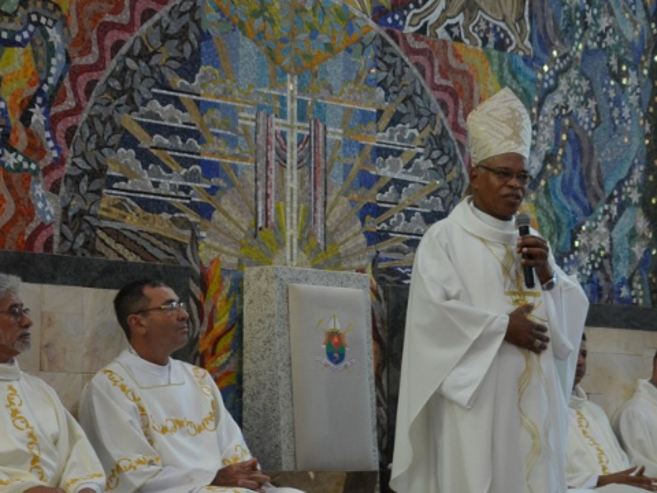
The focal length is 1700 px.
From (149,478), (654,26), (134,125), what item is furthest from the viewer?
(654,26)

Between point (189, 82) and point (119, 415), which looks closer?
point (119, 415)

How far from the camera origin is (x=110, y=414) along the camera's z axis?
637 centimetres

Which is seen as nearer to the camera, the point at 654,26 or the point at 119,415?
the point at 119,415

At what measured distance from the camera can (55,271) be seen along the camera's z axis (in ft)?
23.3

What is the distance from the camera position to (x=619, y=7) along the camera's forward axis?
31.5 feet

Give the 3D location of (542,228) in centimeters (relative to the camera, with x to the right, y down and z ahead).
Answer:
(113, -10, 902)

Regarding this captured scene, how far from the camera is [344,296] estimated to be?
7805mm

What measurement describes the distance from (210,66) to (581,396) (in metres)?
2.32

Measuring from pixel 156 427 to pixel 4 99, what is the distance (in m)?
1.64

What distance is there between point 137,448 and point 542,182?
3.50m

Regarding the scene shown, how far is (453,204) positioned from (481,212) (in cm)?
189

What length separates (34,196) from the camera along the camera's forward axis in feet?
23.6

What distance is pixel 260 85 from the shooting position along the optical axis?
26.3ft

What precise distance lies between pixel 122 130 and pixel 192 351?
1014 mm

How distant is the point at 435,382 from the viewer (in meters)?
6.52

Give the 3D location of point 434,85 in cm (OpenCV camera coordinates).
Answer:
(54, -81, 864)

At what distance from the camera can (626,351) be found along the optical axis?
9172 millimetres

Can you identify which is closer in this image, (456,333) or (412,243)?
(456,333)

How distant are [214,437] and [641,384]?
276 centimetres

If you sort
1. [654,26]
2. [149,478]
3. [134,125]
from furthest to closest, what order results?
[654,26], [134,125], [149,478]

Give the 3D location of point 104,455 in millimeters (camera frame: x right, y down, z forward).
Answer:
(-834, 778, 6343)

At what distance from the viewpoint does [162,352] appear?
662 centimetres
